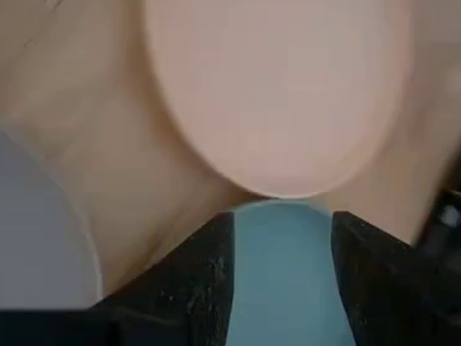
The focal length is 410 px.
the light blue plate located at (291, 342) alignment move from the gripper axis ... right 1.7 cm and down 15.7 cm
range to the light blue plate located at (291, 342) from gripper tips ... 20.1 cm
